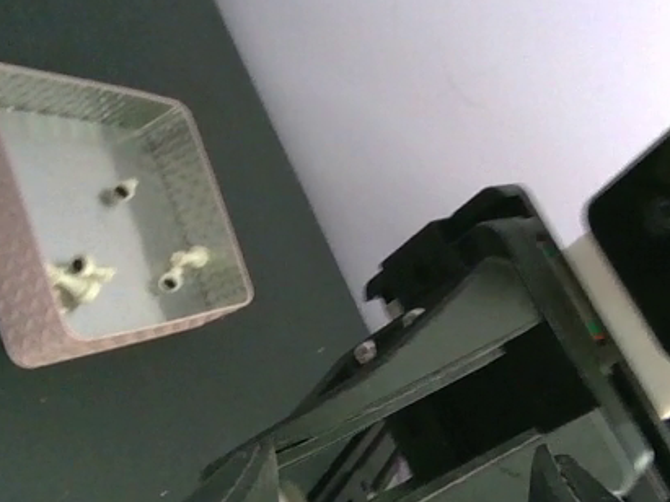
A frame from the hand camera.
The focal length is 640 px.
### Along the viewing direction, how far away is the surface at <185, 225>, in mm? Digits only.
534

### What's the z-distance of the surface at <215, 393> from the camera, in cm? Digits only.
50.6

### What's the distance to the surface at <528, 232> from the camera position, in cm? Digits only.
16.1

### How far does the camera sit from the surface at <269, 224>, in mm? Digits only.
658

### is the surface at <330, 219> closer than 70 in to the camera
Yes

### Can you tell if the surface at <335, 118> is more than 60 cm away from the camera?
Yes

